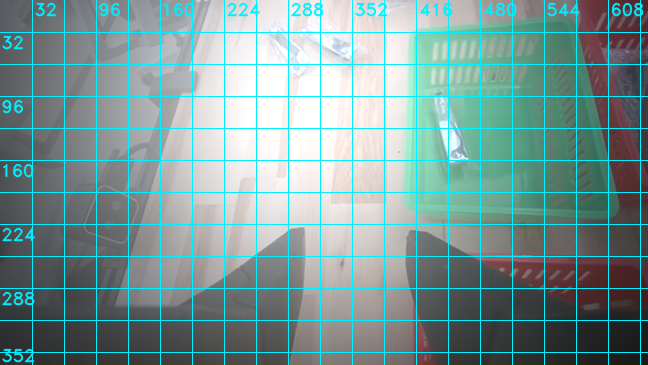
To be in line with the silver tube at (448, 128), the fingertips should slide 4 inches to the right.
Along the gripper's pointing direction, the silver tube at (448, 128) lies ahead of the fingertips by 7 inches.
